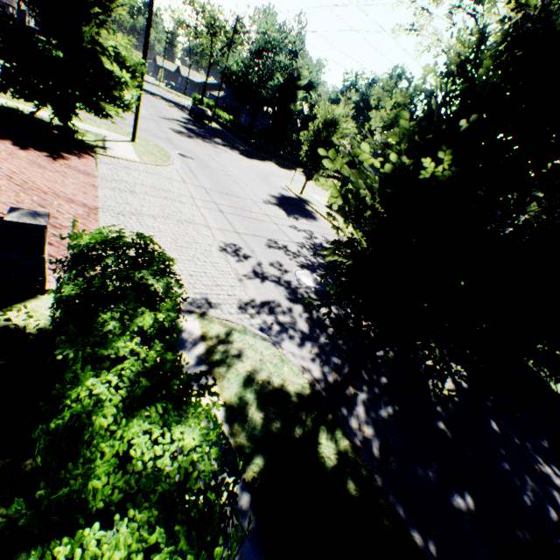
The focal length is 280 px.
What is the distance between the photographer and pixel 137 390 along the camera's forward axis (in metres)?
2.36

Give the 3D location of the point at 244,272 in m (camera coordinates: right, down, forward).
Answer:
(-1.03, -0.22, 8.15)

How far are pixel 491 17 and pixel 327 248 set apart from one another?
2.66 meters

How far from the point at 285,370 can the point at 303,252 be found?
674 cm

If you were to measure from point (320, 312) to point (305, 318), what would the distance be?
0.74m

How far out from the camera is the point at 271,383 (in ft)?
16.5

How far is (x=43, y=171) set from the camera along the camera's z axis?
8.13 meters

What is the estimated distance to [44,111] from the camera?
44.5 ft

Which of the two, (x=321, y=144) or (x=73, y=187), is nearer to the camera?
(x=73, y=187)

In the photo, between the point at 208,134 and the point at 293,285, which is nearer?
the point at 293,285

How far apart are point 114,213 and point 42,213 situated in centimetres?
424

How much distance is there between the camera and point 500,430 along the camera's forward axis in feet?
21.7

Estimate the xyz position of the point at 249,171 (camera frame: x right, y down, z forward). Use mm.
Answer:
(-2355, -8499, 21844)

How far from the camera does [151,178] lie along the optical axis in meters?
11.7

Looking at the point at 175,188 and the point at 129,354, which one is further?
the point at 175,188

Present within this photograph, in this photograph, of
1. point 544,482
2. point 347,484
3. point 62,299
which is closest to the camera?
point 62,299

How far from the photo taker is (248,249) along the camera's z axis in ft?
31.4

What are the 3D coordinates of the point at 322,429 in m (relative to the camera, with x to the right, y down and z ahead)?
(0.70, 2.47, 4.64)

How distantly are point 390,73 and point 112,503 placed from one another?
9915 cm

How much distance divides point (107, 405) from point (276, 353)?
3.89 m

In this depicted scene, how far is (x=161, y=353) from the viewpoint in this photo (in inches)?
101

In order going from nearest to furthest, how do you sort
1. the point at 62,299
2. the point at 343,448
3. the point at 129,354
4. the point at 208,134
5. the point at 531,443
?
the point at 129,354 < the point at 62,299 < the point at 343,448 < the point at 531,443 < the point at 208,134

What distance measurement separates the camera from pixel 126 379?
2.31 m
